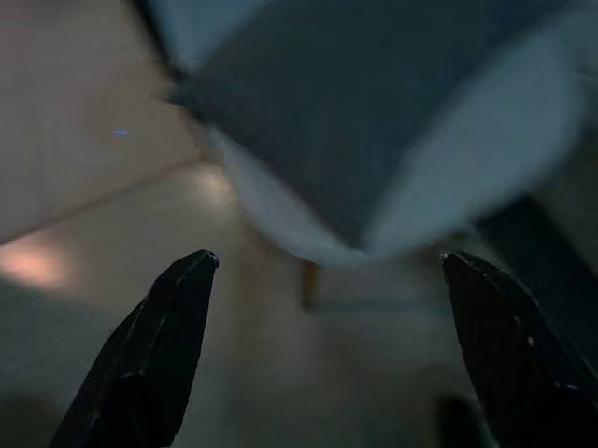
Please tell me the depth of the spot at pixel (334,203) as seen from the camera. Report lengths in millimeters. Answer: 404 millimeters
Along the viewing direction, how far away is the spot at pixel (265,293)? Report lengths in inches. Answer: 34.3 inches
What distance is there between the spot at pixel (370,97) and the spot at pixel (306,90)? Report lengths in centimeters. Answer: 7.3 centimeters
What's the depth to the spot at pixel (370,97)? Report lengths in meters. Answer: 0.430 meters
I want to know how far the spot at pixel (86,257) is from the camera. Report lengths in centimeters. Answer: 89.0 centimeters
